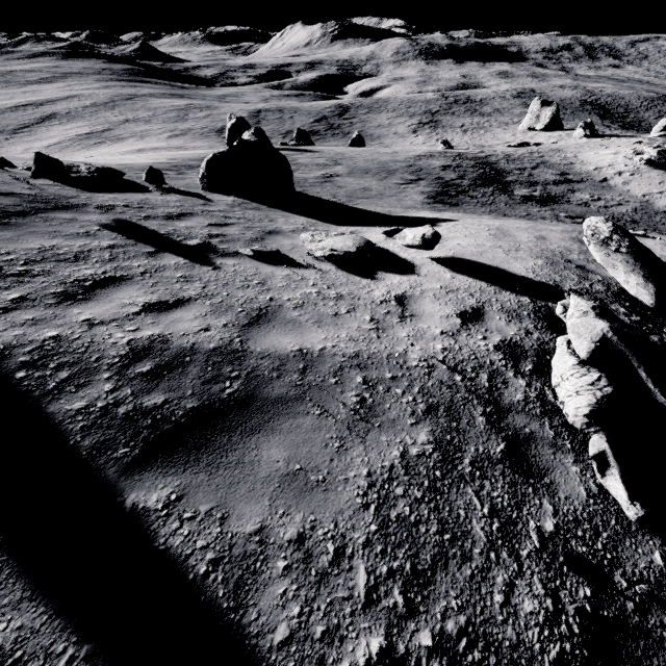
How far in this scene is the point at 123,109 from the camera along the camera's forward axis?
72.5 meters

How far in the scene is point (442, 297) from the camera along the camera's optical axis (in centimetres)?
534

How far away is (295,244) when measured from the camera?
7.27 metres

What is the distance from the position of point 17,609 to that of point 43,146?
254ft

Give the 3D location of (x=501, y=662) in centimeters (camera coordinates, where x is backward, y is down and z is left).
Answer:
(-190, 188, -96)

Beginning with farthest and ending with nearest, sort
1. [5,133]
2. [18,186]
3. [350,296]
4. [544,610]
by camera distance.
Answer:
1. [5,133]
2. [18,186]
3. [350,296]
4. [544,610]

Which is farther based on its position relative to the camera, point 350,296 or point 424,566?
point 350,296

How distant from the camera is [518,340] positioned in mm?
4320

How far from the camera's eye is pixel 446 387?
11.8 feet

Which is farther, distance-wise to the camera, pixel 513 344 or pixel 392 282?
pixel 392 282

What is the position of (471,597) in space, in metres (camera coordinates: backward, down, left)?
(-2.13, 1.69, -0.89)

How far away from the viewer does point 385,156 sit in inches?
926

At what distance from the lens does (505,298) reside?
541 centimetres

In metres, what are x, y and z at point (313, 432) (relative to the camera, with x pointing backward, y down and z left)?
(-2.93, 0.87, 0.17)

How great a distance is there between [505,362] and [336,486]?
102 inches

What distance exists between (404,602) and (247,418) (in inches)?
68.4

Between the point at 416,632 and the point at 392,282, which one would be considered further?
the point at 392,282

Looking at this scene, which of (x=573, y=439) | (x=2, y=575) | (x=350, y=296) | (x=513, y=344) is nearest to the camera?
(x=2, y=575)

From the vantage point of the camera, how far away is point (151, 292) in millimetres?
4324

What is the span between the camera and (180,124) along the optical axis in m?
61.5

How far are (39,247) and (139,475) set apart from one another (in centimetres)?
462

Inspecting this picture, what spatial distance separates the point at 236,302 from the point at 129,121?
8240cm

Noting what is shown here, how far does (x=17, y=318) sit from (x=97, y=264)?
65.2 inches
